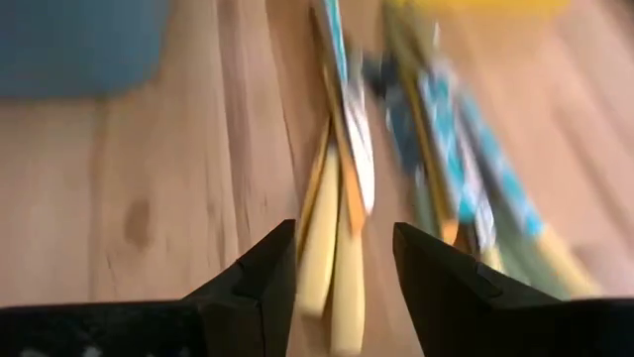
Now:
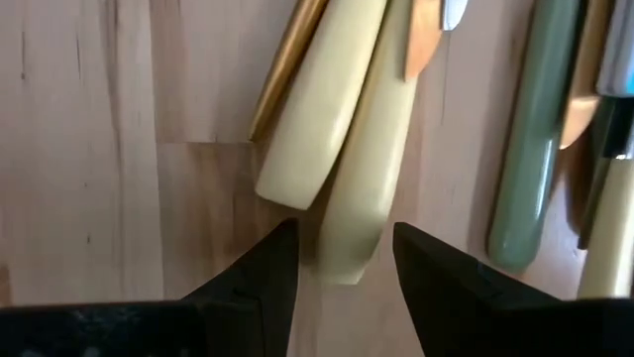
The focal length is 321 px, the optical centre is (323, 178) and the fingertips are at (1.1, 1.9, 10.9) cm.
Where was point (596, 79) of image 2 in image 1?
[446, 209]
